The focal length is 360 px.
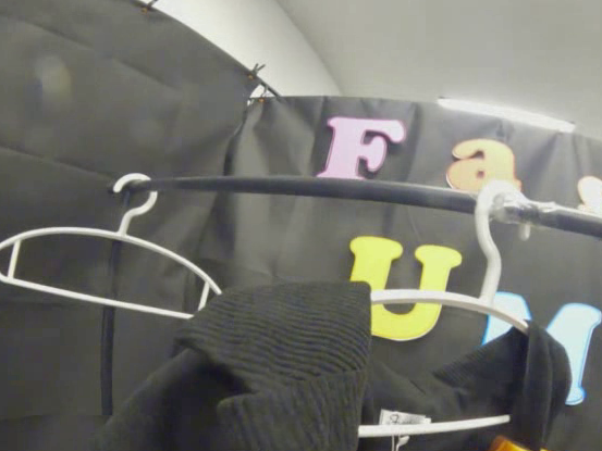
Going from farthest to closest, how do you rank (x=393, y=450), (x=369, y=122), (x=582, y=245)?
(x=369, y=122) > (x=582, y=245) > (x=393, y=450)

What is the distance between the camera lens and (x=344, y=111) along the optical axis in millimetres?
1416

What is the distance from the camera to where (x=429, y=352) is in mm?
883

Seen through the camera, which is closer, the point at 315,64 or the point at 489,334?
the point at 489,334

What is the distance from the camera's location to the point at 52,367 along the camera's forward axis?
725mm

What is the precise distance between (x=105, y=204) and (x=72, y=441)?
2.814ft

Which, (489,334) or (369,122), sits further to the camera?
(369,122)

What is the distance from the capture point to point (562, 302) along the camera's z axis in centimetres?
70.4

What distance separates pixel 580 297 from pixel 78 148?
1.481 metres

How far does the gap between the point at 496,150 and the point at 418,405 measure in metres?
1.072

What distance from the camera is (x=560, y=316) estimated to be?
2.269 ft

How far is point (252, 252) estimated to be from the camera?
4.154 ft

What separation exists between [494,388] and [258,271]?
3.497 ft

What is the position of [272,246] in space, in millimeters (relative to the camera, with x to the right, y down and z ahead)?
(-103, 84, 1258)

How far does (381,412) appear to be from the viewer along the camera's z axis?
0.697 feet

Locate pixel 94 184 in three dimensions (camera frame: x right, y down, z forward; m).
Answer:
(-0.622, -0.172, 0.923)

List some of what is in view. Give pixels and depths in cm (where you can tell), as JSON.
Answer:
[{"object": "loaded white hanger", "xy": [481, 304]}, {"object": "dark curved metal rail", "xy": [370, 188], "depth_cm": 28.6}, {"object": "bare white hanger", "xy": [86, 264]}, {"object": "black ribbed knit garment", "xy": [282, 381]}]

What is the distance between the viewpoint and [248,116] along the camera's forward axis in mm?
1572
